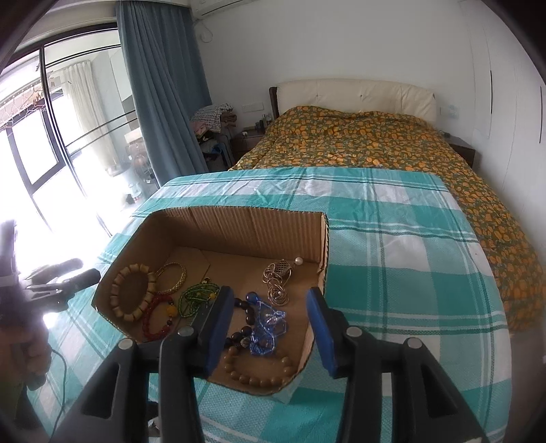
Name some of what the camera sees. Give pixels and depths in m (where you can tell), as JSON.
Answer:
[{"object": "open cardboard box", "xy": [238, 228], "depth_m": 0.292}, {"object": "wooden bead bracelet", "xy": [132, 293]}, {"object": "gold bangle", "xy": [173, 276]}, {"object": "red bead bracelet", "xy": [156, 317]}, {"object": "tan bead bracelet", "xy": [259, 371]}, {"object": "blue chain", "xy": [269, 324]}]

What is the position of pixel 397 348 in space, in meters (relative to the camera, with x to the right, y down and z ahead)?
(0.053, 0.047, 0.065)

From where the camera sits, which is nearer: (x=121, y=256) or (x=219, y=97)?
(x=121, y=256)

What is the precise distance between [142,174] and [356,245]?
8.672 feet

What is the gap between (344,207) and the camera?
0.382m

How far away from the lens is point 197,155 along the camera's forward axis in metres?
1.778

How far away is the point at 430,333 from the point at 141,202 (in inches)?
119.15

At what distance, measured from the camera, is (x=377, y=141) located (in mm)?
1360

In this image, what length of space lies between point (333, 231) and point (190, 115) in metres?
2.337

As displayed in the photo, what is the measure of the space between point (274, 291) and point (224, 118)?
229.0cm

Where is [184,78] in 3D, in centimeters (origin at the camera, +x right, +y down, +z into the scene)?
(-90.8, -169.4, 165.2)

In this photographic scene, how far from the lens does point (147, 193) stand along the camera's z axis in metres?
2.365

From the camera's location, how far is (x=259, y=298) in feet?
0.853

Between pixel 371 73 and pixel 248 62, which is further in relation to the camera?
pixel 248 62

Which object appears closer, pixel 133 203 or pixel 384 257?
pixel 384 257

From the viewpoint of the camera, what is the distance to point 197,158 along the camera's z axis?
5.881ft

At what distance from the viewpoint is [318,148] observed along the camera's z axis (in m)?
1.424

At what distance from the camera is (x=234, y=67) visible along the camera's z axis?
1787 millimetres
